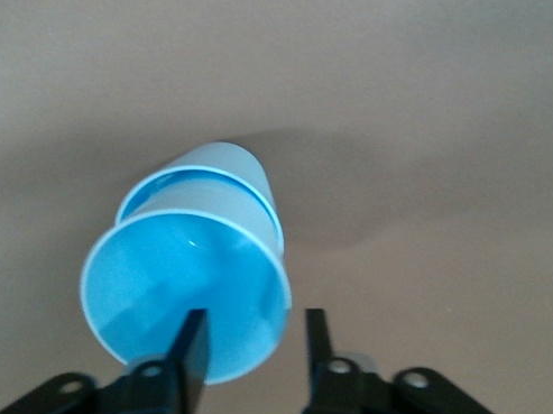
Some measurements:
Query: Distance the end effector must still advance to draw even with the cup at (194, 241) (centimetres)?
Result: 9.1
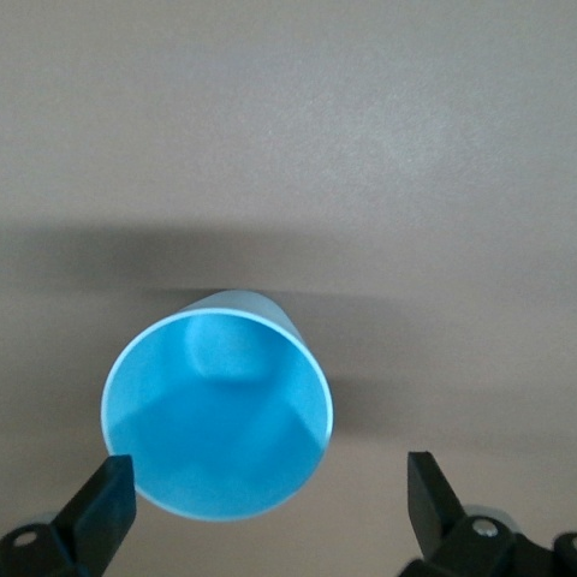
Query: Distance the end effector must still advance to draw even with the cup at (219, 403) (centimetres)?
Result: 5.9
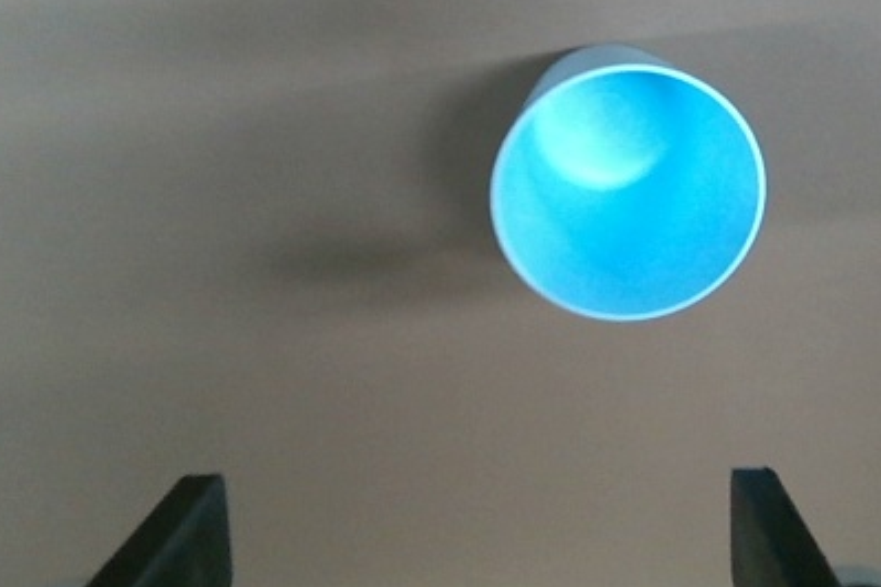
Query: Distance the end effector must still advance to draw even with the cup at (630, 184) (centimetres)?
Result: 15.4
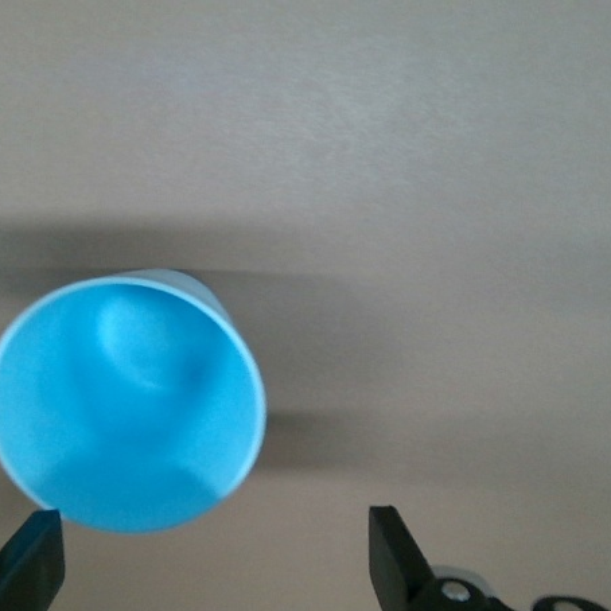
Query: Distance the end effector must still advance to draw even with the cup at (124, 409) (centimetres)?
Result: 4.8
